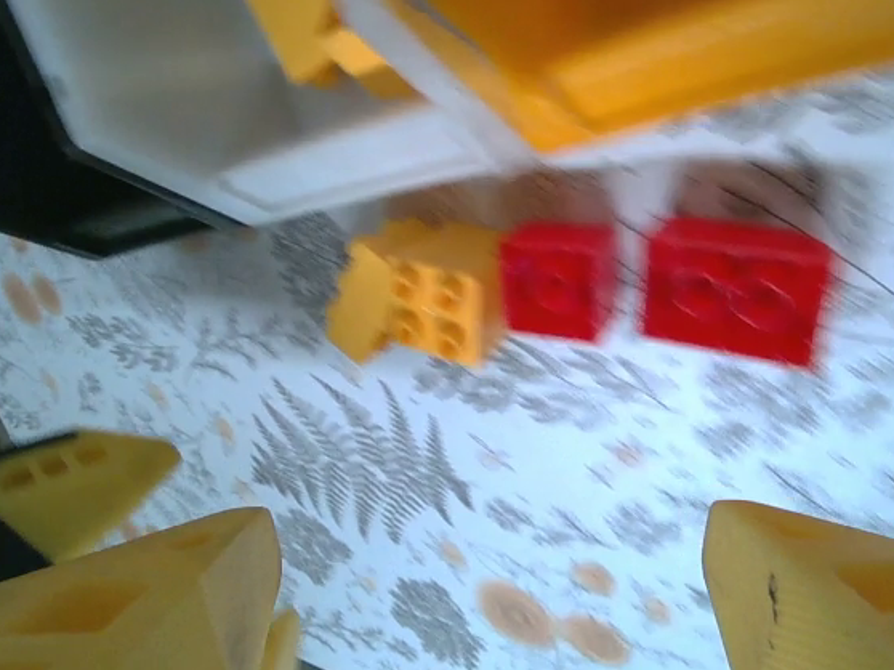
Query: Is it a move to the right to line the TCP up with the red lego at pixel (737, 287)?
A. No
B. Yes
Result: B. Yes
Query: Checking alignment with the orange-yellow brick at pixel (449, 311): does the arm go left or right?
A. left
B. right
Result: A. left
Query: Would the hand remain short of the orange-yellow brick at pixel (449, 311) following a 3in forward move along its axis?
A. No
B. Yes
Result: B. Yes
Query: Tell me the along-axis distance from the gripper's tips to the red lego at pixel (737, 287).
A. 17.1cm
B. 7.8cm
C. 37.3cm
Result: B. 7.8cm
